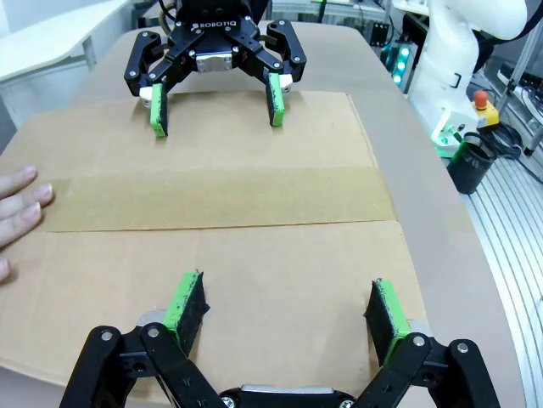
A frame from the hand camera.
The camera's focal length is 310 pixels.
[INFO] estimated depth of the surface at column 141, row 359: 3.5 in
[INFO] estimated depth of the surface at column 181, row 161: 8.0 in
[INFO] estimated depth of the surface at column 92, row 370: 2.8 in
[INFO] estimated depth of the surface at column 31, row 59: 24.7 in
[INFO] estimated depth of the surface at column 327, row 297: 5.9 in
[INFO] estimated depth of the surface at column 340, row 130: 9.0 in
